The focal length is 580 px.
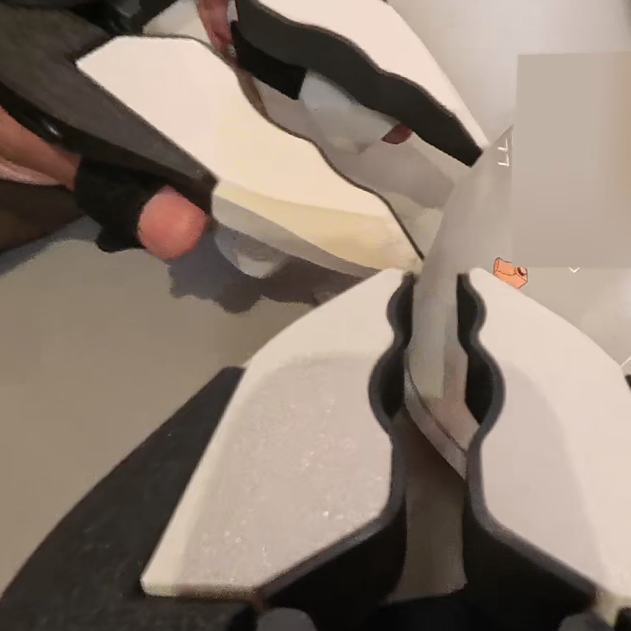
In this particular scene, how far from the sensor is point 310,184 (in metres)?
0.145

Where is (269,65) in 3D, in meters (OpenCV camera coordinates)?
(-0.011, -0.081, 0.194)

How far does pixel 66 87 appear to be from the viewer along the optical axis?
0.143 meters

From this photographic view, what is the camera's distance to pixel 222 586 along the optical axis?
6.7 cm

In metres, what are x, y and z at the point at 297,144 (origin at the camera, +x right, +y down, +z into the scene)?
(-0.002, -0.043, 0.148)

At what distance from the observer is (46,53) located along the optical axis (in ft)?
0.475

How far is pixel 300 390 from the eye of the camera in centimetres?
9.3

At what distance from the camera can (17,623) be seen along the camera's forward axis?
68 millimetres

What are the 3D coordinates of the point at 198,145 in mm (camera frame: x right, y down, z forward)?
(-24, -40, 144)

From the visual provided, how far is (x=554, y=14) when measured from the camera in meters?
0.262

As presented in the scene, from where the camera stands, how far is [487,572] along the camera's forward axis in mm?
70

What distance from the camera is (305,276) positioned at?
0.226 meters
